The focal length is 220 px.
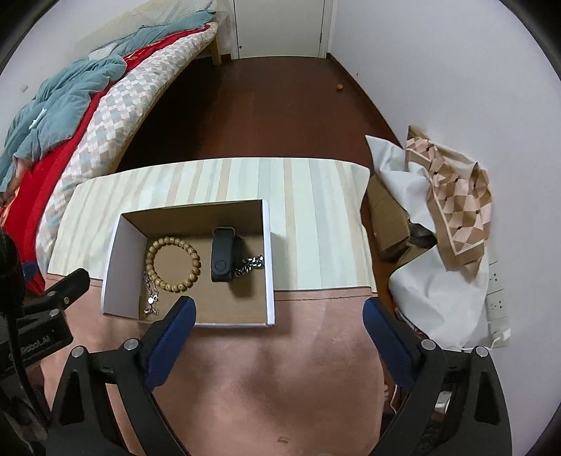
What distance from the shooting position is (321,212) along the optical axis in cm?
28.2

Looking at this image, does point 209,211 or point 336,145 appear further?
point 336,145

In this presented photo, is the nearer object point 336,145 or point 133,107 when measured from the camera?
point 133,107

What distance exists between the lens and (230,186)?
29.8 centimetres

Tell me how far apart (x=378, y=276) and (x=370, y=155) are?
0.611m

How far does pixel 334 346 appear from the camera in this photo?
21.2cm

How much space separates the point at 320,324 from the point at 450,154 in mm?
713

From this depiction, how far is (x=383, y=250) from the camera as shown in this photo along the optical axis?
2.075 ft

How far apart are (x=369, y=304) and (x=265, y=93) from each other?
57.23 inches

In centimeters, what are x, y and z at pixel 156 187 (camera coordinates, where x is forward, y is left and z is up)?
(29.9, 19.5, 8.2)

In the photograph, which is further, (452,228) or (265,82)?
(265,82)

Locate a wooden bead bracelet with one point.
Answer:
(173,263)

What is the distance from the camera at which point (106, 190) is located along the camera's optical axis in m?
0.300

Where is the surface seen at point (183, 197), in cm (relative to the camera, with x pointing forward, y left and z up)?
(29.1, 13.9, 6.0)

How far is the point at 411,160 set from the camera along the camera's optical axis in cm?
60.6

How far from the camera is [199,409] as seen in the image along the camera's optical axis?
0.176 m

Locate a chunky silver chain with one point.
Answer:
[250,263]

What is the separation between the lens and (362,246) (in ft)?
0.866

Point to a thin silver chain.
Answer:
(150, 294)

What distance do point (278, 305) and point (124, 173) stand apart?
359mm

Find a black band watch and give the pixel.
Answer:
[222, 256]

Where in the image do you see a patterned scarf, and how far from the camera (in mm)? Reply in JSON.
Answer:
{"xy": [455, 196], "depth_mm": 463}

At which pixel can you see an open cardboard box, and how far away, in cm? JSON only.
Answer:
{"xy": [119, 259], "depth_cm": 19.5}
